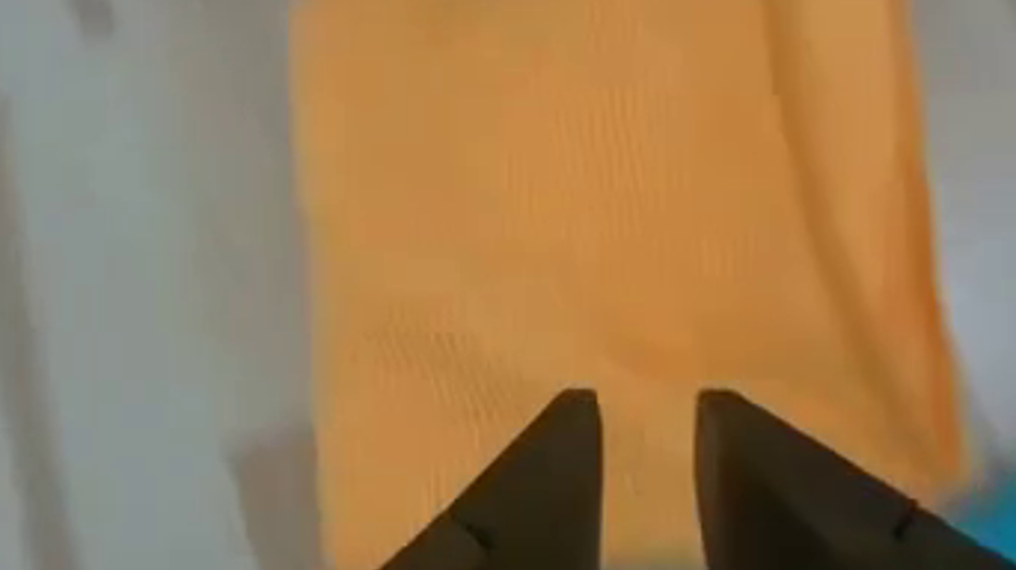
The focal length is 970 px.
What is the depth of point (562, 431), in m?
0.089
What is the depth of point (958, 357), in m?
0.175
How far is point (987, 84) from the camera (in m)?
0.189
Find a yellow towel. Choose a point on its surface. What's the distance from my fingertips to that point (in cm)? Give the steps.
Where the fingertips would meet: at (644, 417), depth ~ 10.9 cm
Yellow towel: at (613, 149), depth ~ 18.2 cm
Forward = object depth - fingertip depth = 18.2 - 10.9 = 7.3 cm
Right of the fingertips ~ 0.1 cm
Down from the fingertips ~ -3.8 cm
Straight-line distance = sqrt(forward**2 + right**2 + down**2) = sqrt(7.3**2 + 0.1**2 + (-3.8)**2) = 8.2 cm
